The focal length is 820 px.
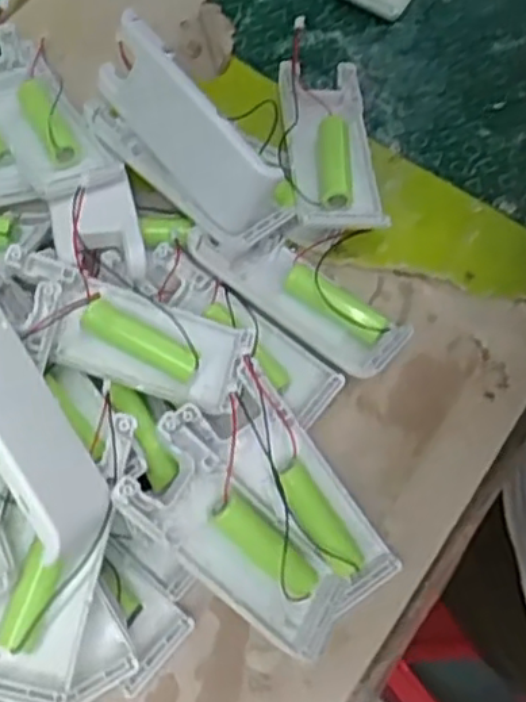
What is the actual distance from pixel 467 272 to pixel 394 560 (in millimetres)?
142

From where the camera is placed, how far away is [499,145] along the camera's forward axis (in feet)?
1.397

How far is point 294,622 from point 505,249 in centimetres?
20.1

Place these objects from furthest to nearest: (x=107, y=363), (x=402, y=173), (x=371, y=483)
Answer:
1. (x=402, y=173)
2. (x=371, y=483)
3. (x=107, y=363)

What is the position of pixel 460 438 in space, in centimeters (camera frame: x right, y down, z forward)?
(8.5, 3.9, 36.6)

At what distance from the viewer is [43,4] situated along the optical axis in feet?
1.465

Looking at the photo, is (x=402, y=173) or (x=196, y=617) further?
(x=402, y=173)

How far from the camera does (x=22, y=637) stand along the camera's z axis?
0.267m

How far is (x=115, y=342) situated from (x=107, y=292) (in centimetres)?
2.5

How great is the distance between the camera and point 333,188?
402 mm

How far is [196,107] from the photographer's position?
36.0 cm

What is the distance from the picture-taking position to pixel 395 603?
1.111 feet

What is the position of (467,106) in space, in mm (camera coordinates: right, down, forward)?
(103, -124, 434)

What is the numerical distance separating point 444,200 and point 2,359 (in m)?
0.235

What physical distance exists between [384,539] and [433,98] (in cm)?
22.9

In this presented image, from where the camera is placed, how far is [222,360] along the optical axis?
339mm

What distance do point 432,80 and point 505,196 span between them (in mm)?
76

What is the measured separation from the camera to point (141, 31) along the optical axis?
0.363 metres

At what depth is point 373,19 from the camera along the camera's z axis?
450mm

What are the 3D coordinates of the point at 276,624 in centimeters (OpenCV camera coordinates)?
(0.5, 10.6, 31.8)

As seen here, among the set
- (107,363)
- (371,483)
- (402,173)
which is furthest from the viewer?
(402,173)

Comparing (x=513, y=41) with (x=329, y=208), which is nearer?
(x=329, y=208)

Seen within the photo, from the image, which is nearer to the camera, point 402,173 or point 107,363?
point 107,363
